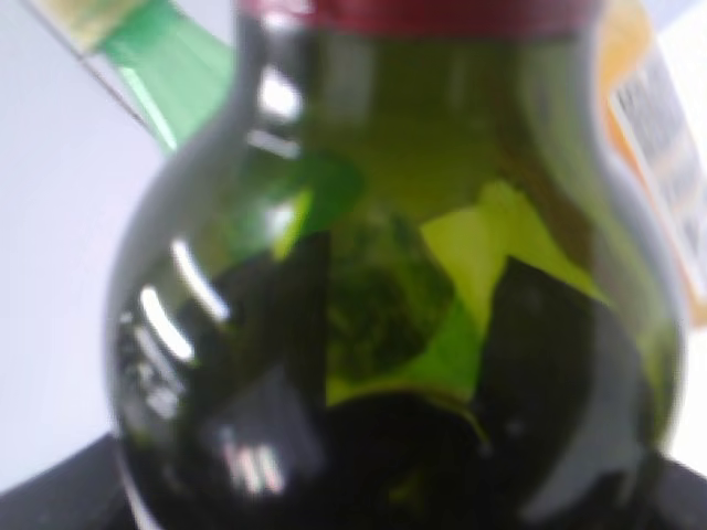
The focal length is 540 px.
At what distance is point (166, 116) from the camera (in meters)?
0.349

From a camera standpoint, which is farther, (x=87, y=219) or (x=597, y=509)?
(x=87, y=219)

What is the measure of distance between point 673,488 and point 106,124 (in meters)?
0.397

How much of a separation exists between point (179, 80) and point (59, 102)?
3.60 inches

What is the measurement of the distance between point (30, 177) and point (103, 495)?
1.248 ft

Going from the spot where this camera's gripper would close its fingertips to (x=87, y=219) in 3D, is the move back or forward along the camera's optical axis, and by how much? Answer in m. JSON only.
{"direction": "forward", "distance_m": 0.284}

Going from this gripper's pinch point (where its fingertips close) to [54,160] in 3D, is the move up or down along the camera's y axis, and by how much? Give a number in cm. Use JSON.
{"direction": "up", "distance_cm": 9.3}

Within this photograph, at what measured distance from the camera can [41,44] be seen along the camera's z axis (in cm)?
35.9

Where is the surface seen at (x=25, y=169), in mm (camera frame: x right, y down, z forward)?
(-230, -54, 380)

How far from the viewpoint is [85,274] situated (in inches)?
16.65

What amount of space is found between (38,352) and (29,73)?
0.724 feet

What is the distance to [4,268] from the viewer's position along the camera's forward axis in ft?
1.330

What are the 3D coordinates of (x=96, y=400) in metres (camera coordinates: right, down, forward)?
(-0.226, 0.132, 0.475)

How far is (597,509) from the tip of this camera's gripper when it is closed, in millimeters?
54

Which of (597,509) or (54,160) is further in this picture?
(54,160)

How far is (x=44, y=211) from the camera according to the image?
1.295 feet

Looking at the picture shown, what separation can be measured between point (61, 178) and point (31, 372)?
0.573ft

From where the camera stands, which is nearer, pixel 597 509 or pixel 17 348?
pixel 597 509

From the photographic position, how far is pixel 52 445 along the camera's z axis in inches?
19.20

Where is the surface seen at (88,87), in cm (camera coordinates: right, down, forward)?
(-18.2, -10.9, 37.1)

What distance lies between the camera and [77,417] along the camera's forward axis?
1.578 ft

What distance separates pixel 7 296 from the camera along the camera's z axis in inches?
16.36

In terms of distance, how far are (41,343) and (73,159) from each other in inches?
6.30

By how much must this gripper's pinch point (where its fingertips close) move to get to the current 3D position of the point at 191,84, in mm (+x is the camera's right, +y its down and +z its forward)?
(-108, -136, 227)

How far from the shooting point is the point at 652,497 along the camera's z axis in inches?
2.70
